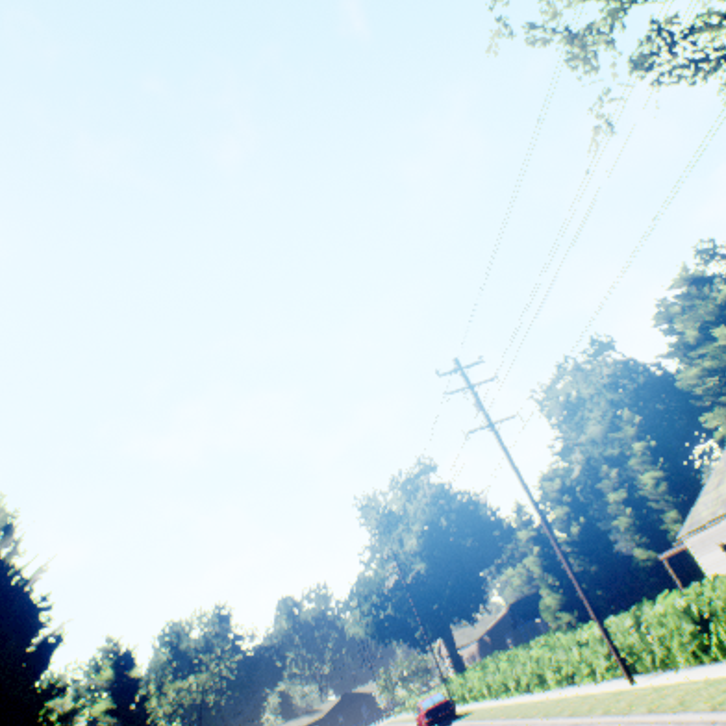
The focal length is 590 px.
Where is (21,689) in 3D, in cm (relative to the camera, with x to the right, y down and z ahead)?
(-833, 788, 1491)

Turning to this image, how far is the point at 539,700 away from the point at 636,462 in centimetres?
3866

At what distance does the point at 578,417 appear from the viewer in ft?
228

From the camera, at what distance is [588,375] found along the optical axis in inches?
2684

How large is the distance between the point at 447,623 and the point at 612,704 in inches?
2128

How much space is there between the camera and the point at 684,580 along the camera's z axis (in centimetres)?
5208

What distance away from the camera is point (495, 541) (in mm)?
79347

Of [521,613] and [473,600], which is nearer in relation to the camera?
[521,613]

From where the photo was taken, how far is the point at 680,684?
1511 cm

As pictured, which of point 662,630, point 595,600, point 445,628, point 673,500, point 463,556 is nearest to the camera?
point 662,630

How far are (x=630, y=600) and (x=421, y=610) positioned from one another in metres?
25.4

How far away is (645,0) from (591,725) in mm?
19325

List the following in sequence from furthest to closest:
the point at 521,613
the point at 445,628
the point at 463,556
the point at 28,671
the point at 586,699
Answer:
the point at 463,556 → the point at 445,628 → the point at 521,613 → the point at 586,699 → the point at 28,671

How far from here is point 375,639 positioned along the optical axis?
70.4m

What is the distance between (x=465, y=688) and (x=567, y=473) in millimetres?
32499

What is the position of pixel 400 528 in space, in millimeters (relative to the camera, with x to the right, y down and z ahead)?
(4234, 18261, 68087)

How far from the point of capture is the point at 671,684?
1566cm

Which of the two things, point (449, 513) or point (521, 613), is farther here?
point (449, 513)

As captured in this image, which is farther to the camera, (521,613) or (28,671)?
(521,613)

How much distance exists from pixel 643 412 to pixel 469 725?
165ft

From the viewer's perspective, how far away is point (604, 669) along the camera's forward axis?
22.4m

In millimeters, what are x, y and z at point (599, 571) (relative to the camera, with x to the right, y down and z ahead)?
(20234, 17597, 52592)

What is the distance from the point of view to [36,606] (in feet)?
52.0
